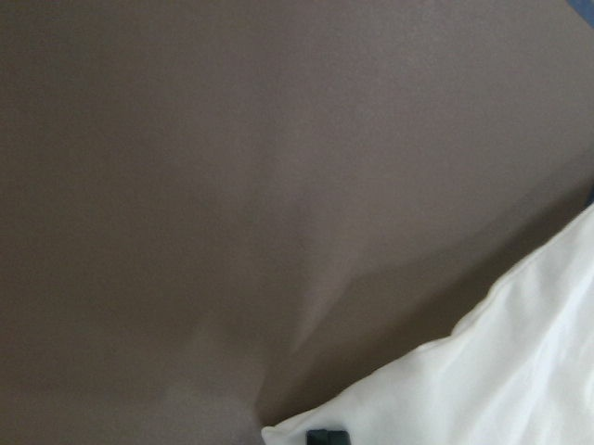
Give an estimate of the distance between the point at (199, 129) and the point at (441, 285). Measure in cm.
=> about 12.8 cm
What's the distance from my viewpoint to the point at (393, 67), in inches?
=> about 7.1 in
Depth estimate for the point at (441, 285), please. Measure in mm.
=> about 200 mm
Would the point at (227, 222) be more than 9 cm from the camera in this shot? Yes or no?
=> yes
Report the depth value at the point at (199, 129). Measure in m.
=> about 0.156 m
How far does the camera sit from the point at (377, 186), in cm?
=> about 18.4 cm
